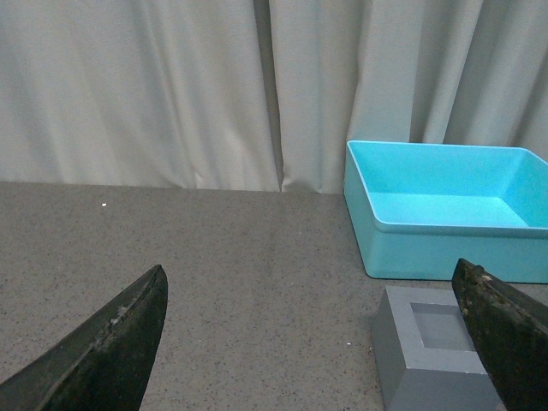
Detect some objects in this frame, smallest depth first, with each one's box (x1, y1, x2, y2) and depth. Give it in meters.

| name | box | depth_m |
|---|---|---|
| white curtain | [0, 0, 548, 193] | 0.566 |
| light blue plastic bin | [344, 141, 548, 283] | 0.612 |

